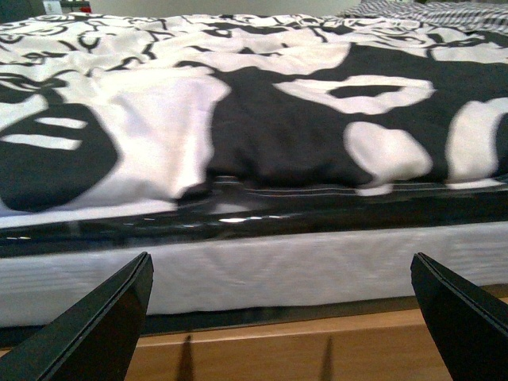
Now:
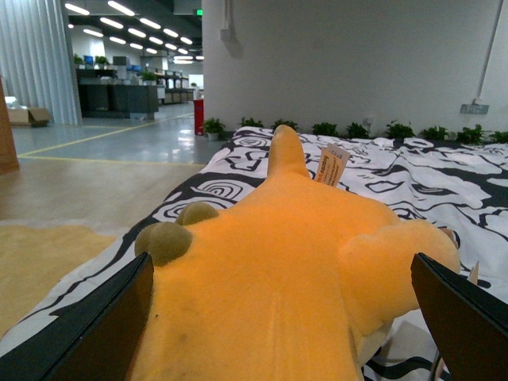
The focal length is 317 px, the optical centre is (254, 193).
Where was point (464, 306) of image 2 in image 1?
on the gripper
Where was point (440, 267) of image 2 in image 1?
on the gripper
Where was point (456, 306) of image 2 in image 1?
on the gripper
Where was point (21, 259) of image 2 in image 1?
out of view
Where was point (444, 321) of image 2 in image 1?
on the gripper
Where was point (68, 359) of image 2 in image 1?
on the gripper
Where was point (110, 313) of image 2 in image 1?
on the gripper
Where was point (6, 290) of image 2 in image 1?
out of view
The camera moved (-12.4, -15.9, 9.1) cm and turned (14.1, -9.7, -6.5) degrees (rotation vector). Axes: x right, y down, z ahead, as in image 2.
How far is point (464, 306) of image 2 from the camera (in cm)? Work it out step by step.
In image 1: it moves with the camera, so can't triangulate
Depth ≈ 7.9 cm
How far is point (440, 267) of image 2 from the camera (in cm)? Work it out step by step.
In image 1: it moves with the camera, so can't triangulate
Depth ≈ 9.5 cm
